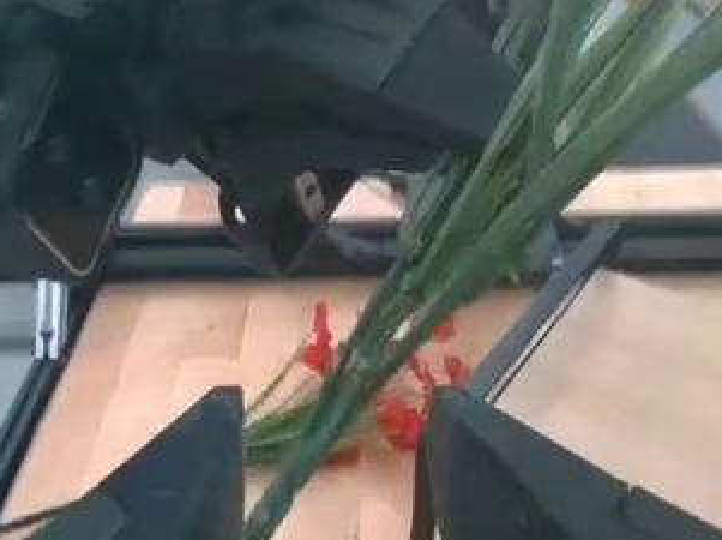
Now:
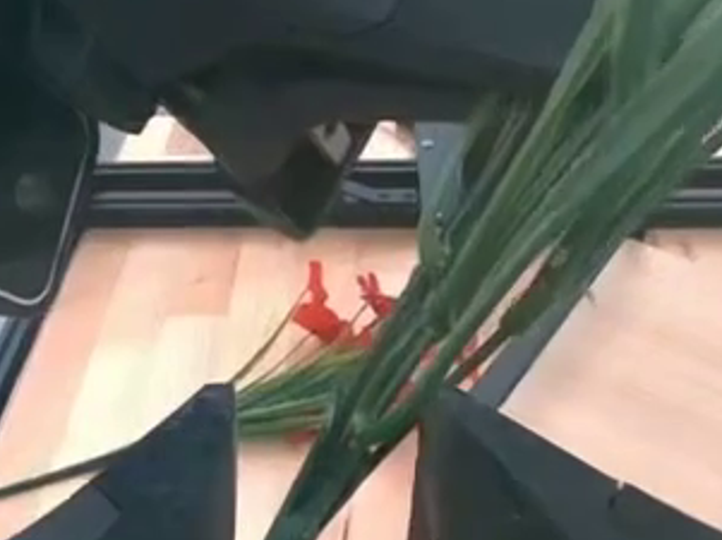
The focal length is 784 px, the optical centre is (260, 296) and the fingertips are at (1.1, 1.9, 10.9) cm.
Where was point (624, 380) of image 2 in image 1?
[607, 388]
